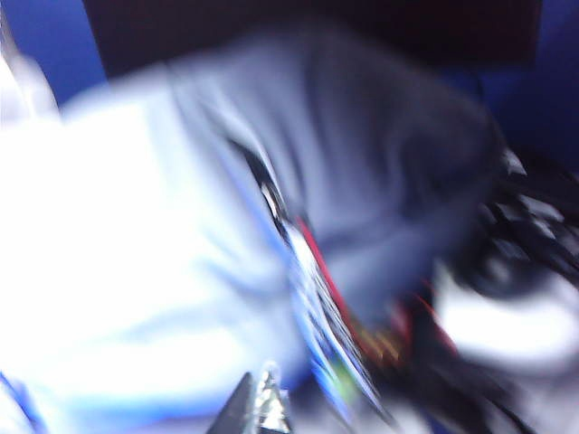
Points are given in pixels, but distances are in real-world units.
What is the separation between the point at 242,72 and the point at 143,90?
10.2cm

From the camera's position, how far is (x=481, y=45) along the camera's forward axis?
490mm

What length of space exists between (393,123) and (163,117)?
0.637 feet

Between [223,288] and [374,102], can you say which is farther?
[374,102]

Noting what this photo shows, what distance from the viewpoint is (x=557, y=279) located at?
32.3cm

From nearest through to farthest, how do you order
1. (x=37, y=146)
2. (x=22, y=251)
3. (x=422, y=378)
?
1. (x=422, y=378)
2. (x=22, y=251)
3. (x=37, y=146)

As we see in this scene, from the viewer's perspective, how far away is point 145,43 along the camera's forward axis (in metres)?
0.632

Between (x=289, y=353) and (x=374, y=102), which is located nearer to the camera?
(x=289, y=353)

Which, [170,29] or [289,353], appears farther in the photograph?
[170,29]

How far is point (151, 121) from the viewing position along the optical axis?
0.359 metres

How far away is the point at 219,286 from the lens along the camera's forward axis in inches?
11.10

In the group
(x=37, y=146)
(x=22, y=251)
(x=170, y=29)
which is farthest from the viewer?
(x=170, y=29)

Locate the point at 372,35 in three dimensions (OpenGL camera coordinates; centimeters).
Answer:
(9.8, 22.8, -52.3)

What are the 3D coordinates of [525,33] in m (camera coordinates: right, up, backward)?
(0.262, 0.207, -0.470)

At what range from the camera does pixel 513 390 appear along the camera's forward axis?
27.4cm

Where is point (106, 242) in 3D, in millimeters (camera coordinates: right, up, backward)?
(-136, -20, -297)

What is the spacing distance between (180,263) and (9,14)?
997mm

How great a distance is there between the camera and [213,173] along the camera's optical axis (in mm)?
311

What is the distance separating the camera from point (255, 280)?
0.282 metres

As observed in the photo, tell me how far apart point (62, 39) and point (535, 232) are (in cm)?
100.7

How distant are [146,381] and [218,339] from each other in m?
0.050

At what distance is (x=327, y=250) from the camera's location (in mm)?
286

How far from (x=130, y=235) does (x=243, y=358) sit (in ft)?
0.395
